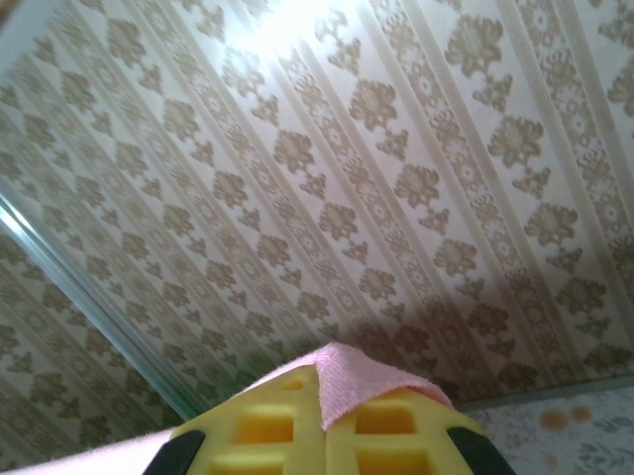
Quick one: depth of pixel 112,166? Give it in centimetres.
about 70.8cm
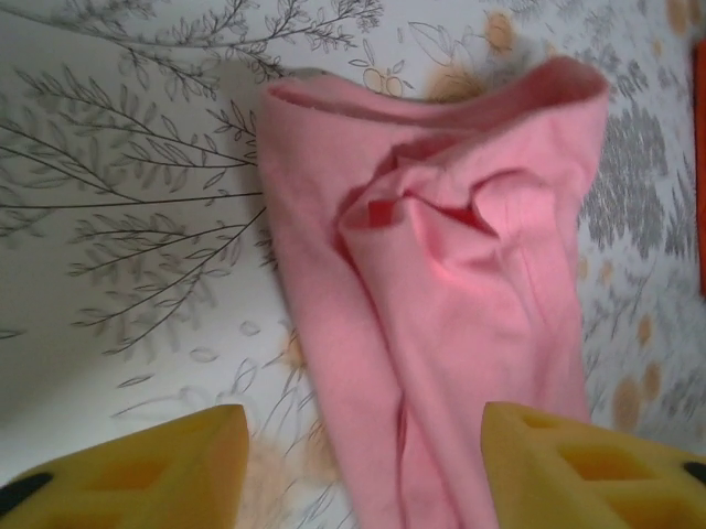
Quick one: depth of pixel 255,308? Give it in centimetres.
about 13.4cm
